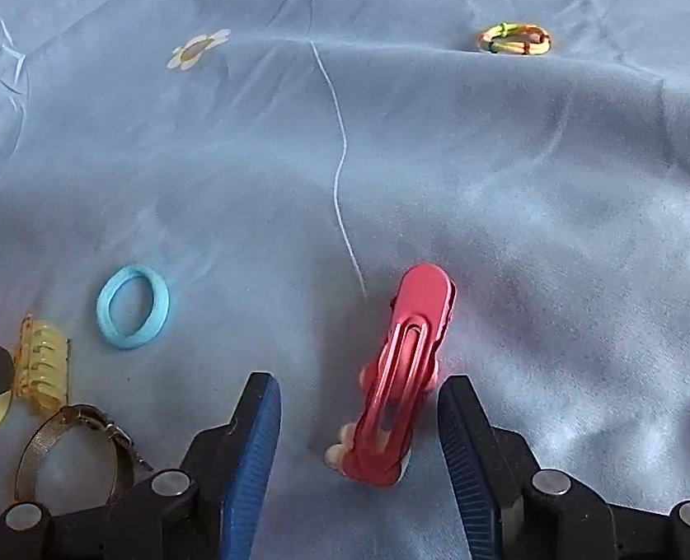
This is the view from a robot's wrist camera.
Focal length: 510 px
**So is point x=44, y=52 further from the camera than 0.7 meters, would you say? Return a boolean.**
false

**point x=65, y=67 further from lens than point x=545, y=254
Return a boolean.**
true

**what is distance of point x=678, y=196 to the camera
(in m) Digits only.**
0.121

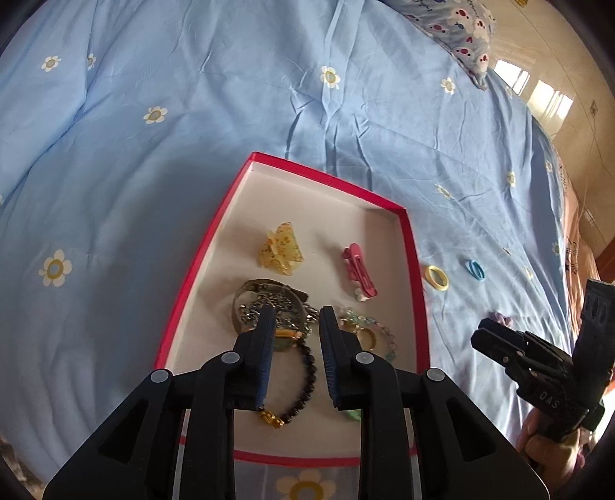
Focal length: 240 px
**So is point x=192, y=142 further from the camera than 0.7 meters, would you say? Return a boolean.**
false

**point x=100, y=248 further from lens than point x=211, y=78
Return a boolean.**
false

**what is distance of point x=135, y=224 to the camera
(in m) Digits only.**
0.211

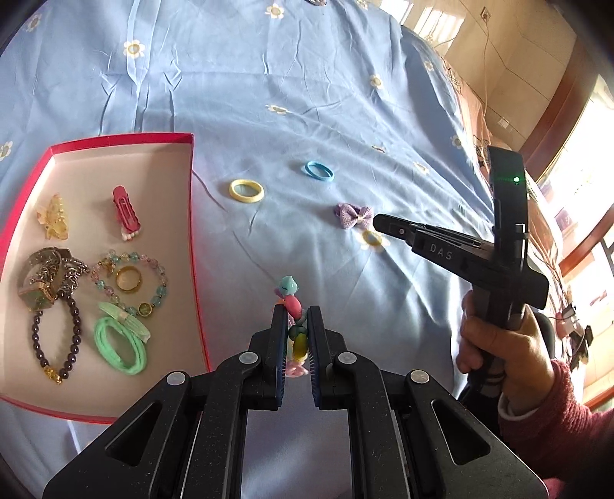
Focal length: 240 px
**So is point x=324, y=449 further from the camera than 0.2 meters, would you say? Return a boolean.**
false

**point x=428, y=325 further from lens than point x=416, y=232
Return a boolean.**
true

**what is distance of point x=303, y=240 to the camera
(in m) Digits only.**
0.233

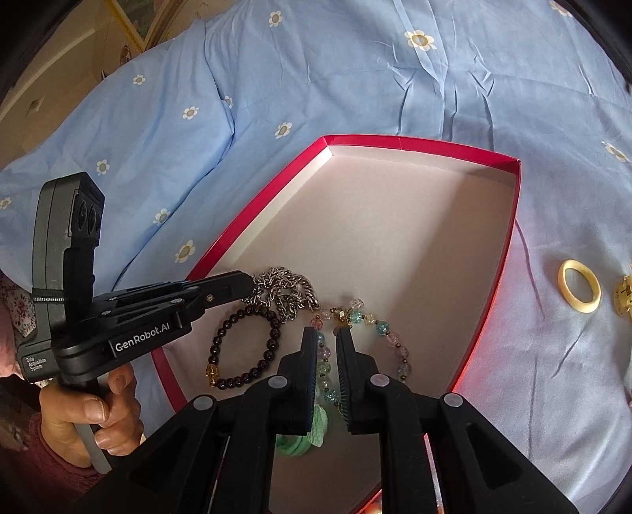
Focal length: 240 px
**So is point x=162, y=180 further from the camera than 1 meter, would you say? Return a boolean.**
false

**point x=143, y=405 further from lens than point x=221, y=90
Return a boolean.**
false

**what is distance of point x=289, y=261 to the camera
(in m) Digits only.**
0.196

